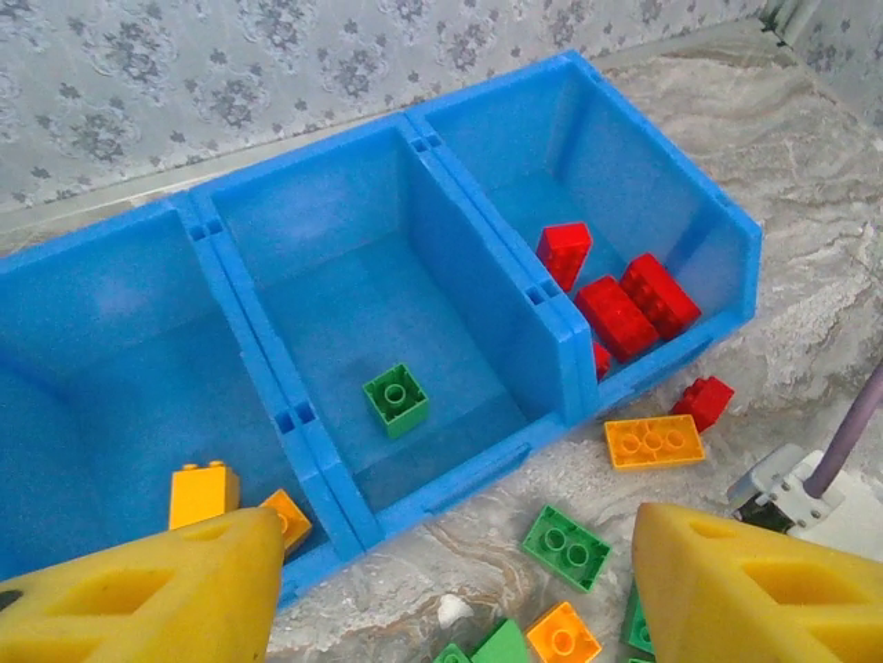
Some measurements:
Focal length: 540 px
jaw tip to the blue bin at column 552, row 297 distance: 9.2 inches
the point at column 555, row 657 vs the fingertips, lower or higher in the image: lower
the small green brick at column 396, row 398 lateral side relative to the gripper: left
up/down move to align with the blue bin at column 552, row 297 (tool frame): 1.8 inches down
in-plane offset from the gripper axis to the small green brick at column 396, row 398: 1.5 inches to the left and 4.9 inches down
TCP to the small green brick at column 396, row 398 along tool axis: 9.5 inches
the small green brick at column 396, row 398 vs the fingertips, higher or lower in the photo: higher
